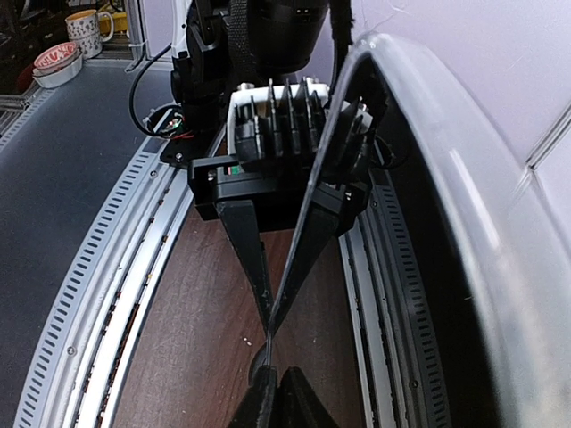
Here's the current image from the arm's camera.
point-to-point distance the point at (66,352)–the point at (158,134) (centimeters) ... 35.5
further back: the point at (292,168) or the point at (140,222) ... point at (140,222)
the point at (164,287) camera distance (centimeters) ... 33.3
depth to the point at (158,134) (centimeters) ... 45.6
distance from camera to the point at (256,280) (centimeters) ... 14.5
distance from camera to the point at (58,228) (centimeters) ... 34.7
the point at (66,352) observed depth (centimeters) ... 26.3
